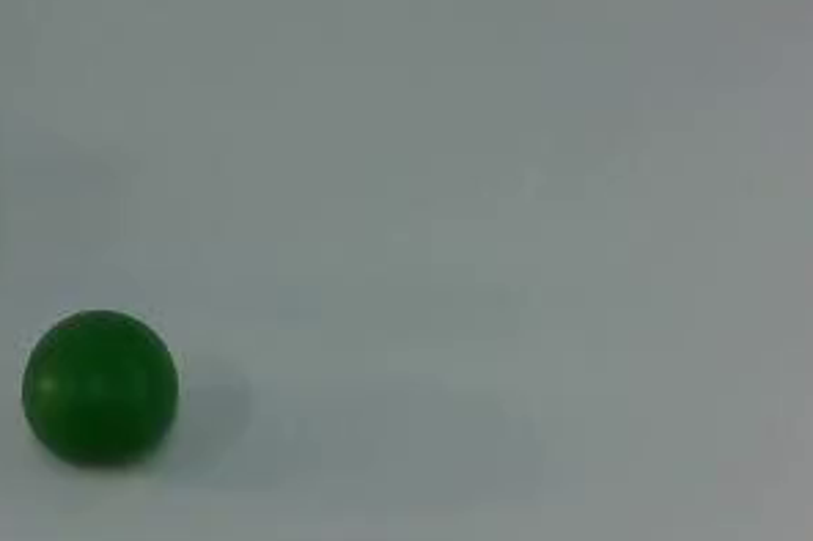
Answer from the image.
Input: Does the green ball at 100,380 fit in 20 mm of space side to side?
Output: No
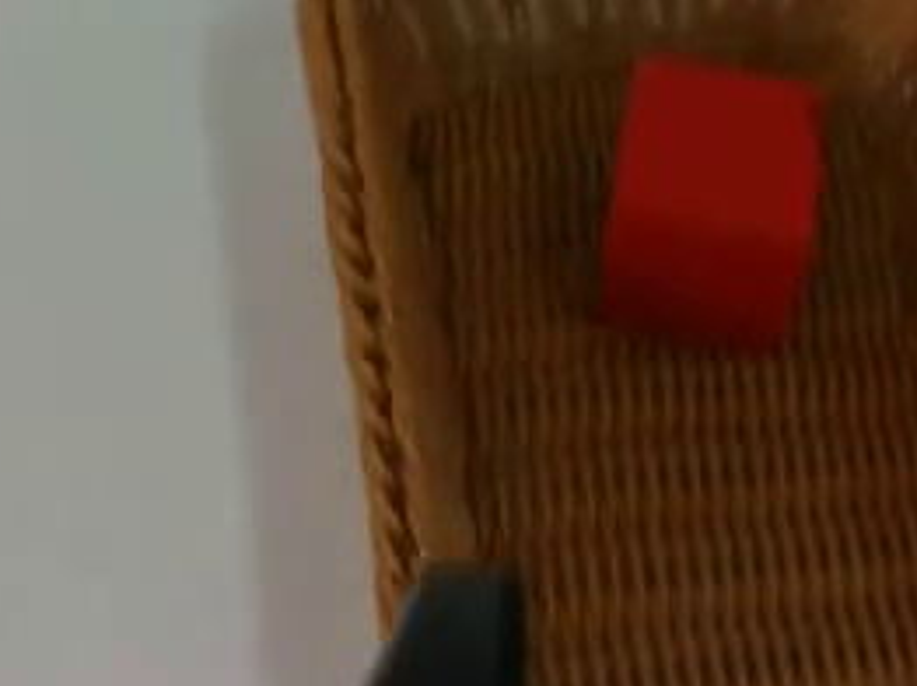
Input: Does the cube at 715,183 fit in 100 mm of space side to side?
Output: Yes
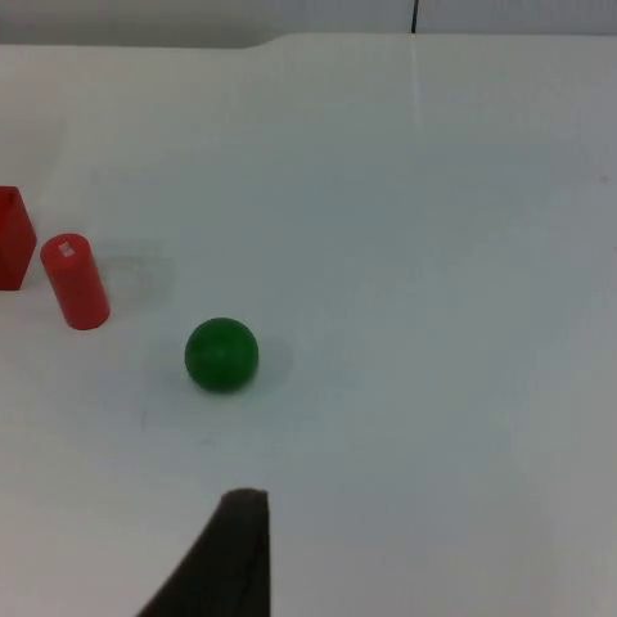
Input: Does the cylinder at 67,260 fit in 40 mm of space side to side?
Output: Yes
